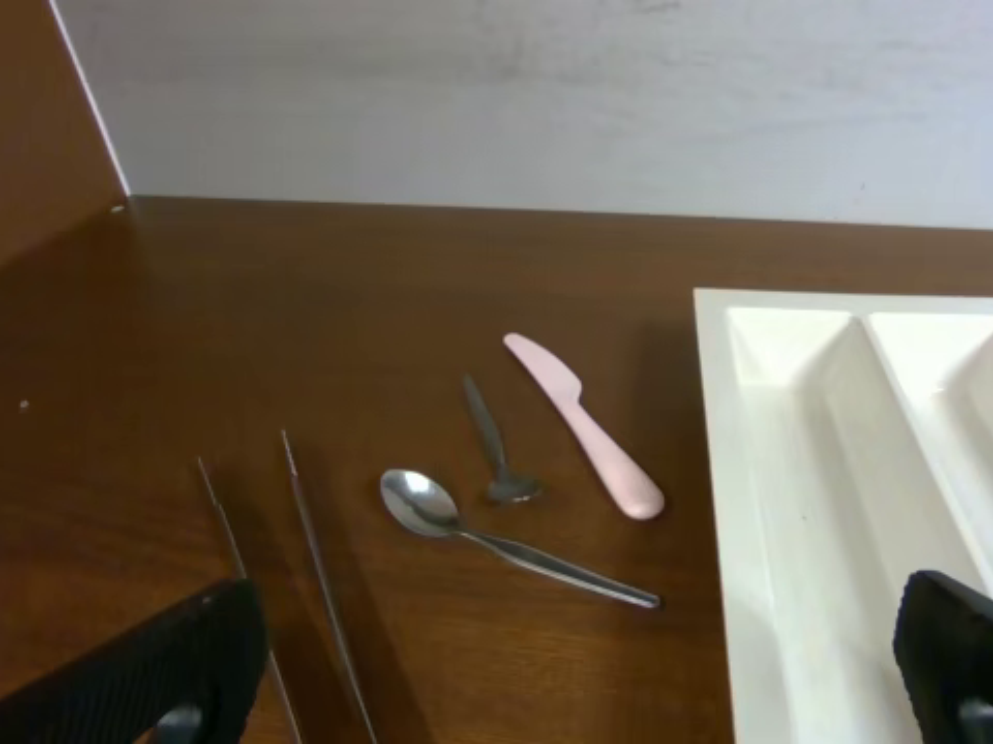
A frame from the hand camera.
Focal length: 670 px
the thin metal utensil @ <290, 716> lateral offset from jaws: left by 10.8 centimeters
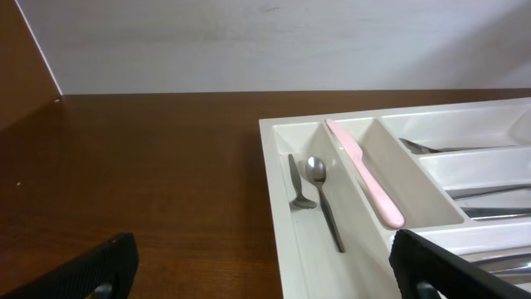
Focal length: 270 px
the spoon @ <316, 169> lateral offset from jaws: right by 6.8 centimeters
